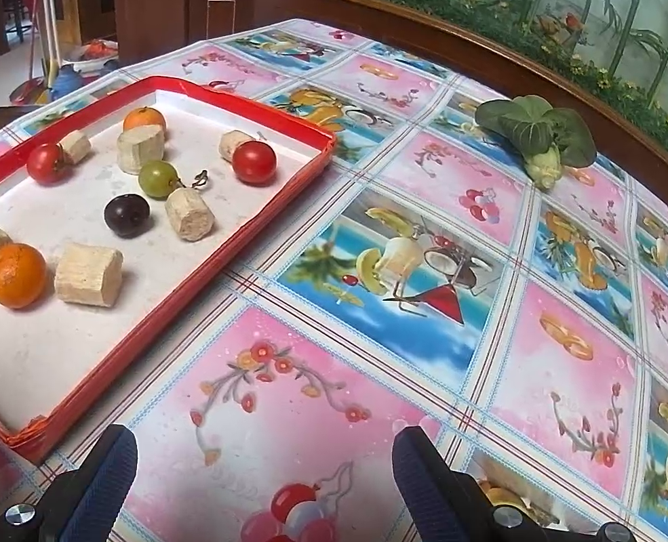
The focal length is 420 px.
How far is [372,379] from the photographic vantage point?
0.682 ft

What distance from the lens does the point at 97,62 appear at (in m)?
1.385

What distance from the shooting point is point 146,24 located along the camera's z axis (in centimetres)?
129.6

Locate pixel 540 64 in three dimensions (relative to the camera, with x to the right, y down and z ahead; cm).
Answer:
(63.8, -62.3, 103.2)

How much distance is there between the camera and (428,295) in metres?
0.257

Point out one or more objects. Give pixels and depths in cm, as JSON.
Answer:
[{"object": "green grape", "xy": [156, 178], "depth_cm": 24.9}, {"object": "leafy green vegetable", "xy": [539, 135], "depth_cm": 38.6}, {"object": "red-rimmed white tray", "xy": [195, 280], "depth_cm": 19.4}, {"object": "dark plum", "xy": [127, 215], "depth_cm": 22.0}]

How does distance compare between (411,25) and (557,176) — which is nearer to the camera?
(557,176)

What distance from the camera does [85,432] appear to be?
5.96 inches

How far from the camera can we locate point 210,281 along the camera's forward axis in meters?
0.226

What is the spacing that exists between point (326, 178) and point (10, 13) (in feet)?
13.140

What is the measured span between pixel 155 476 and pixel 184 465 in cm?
1.4

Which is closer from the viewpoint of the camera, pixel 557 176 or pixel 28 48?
pixel 557 176

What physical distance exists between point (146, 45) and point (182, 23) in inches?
8.79

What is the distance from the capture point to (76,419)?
14.3 cm

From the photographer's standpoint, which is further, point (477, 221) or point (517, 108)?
point (517, 108)

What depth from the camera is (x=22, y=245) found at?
6.85 inches

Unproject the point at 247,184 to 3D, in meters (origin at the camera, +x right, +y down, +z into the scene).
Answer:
(-0.059, -0.062, 0.287)

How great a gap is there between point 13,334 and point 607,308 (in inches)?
16.78
